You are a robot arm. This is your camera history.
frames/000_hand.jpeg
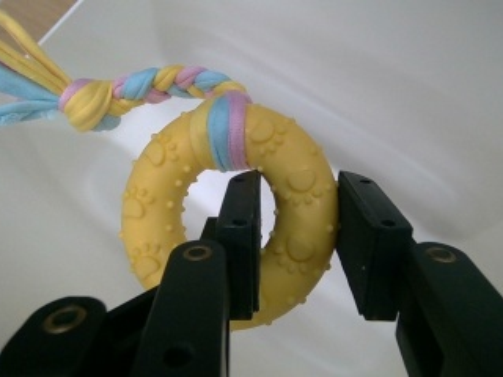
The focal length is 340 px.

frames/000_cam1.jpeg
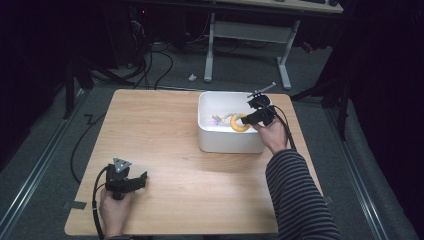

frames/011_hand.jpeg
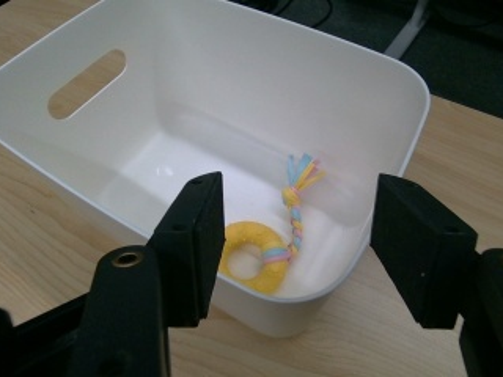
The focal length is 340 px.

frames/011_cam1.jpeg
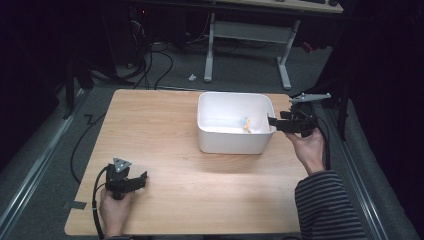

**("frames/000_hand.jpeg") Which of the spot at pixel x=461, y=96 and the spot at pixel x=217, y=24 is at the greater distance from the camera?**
The spot at pixel x=217, y=24.

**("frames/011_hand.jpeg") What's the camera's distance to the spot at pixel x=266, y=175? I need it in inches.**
Approximately 13.8 inches.

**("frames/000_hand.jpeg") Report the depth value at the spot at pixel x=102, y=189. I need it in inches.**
Approximately 9.8 inches.

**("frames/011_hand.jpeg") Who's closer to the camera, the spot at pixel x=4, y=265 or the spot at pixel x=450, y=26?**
The spot at pixel x=4, y=265.

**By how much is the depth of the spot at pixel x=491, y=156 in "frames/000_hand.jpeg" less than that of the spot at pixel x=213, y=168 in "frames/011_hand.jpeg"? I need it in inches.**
7.2 inches.

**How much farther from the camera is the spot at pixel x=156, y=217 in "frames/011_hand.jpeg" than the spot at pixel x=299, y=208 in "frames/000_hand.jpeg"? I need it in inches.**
9.7 inches.

